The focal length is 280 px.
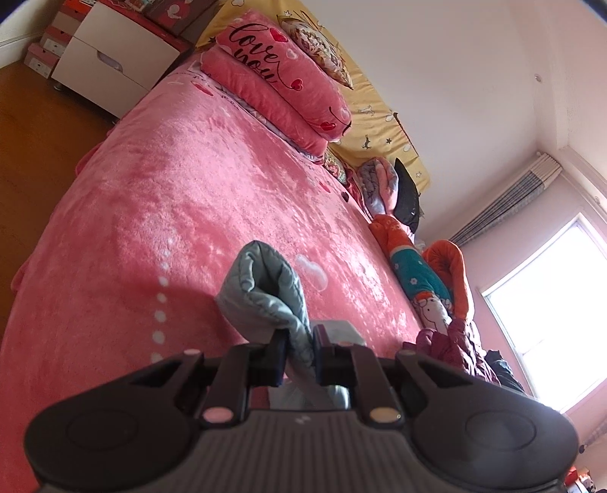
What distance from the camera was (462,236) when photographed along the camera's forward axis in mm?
2280

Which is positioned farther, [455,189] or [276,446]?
[455,189]

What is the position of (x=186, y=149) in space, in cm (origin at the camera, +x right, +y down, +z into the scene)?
(-17.0, -17.4, 37.0)

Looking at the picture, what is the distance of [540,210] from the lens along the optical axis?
6.229 ft

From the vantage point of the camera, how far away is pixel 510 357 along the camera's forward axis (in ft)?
5.870

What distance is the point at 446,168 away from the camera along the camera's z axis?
6.386ft

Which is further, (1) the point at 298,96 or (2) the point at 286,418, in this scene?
(1) the point at 298,96

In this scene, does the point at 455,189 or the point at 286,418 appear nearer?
the point at 286,418

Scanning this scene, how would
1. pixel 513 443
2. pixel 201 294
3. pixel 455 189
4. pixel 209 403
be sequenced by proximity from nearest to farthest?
pixel 513 443, pixel 209 403, pixel 201 294, pixel 455 189

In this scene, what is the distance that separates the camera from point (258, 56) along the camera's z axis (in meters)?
0.740

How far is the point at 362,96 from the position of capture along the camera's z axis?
1.369 m

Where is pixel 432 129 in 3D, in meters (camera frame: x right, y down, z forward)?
(0.910, -0.961, 1.666)

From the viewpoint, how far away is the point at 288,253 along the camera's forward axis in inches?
17.99

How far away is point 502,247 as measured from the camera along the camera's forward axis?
82.35 inches

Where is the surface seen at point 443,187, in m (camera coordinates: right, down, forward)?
(1.177, -0.658, 2.089)

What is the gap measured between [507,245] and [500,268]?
231mm

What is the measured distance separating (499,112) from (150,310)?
253.0 centimetres

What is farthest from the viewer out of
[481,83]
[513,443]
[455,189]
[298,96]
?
[455,189]

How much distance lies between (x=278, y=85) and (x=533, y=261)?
2.475 metres

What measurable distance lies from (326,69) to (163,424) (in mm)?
1174

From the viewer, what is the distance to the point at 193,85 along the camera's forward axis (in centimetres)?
61.5

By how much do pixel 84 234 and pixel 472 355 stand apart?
61.8 centimetres

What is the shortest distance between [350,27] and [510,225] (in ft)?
6.994
